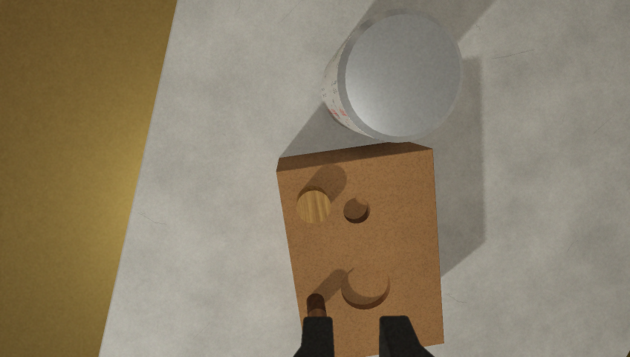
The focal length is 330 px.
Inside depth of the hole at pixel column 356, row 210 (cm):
1 cm
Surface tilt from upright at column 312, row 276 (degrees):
90 deg
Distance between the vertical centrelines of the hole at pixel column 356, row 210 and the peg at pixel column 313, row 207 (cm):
3 cm
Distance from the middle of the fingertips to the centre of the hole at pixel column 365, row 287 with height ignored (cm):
8 cm
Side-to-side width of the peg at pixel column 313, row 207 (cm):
2 cm
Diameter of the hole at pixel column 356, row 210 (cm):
2 cm
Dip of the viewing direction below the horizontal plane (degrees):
77 deg
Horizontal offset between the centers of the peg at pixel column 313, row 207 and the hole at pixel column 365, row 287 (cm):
8 cm
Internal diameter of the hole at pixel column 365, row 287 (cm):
4 cm
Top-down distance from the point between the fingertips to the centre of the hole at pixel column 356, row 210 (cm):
3 cm
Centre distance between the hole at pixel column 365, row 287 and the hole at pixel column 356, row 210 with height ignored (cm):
6 cm
